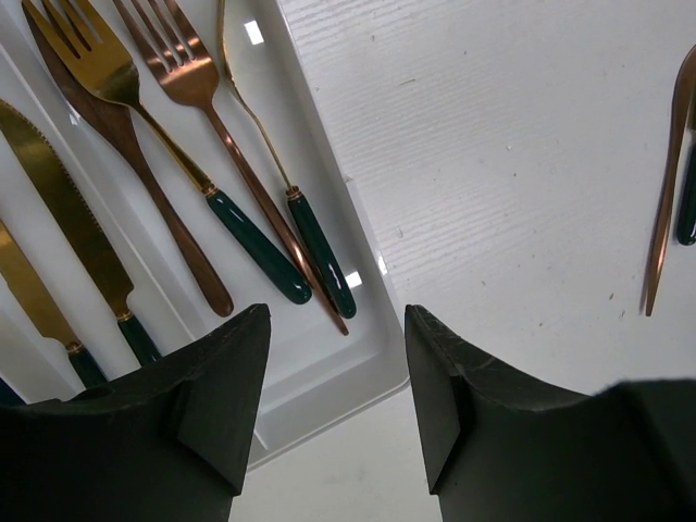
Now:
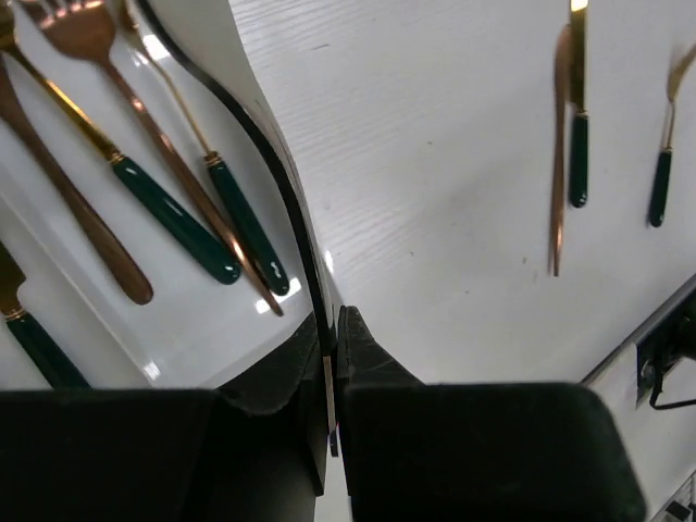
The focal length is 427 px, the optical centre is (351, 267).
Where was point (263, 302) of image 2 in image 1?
[331, 321]
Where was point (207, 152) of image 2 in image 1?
[288, 186]
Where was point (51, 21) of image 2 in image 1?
[169, 77]
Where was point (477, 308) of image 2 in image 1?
[551, 341]
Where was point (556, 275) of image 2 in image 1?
[648, 315]
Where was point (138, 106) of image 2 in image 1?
[230, 142]
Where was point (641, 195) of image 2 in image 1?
out of view
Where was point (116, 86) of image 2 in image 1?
[214, 128]
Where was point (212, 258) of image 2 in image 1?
[285, 279]
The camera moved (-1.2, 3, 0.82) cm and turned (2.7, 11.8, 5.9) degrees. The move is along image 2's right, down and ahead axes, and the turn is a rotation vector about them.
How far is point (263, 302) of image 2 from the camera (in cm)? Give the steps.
Match in image 1: (331, 321)
Lens distortion: small
Corrected for the turn = (331, 321) rotated by (-2.7, -11.8, -5.9) degrees = (247, 350)
Shift in y = 350 - 302 = 48 px
Pixels from centre = 350 - 267 = 83 px
Depth = (focal length × move down - pixels from centre × move ahead) / shift = (427 × 3 - 83 × 0.82) / 48 = (1281 - 68.06) / 48 = 1212.94 / 48 = 25.3 cm
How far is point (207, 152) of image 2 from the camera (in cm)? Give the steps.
Match in image 1: (288, 186)
Lens distortion: small
Corrected for the turn = (288, 186) rotated by (-2.7, -11.8, -5.9) degrees = (187, 215)
Shift in y = 215 - 152 = 63 px
Pixels from centre = 215 - 267 = -52 px
Depth = (focal length × move down - pixels from centre × move ahead) / shift = (427 × 3 - (-52) × 0.82) / 63 = (1281 - (-42.64)) / 63 = 1323.64 / 63 = 21.0 cm
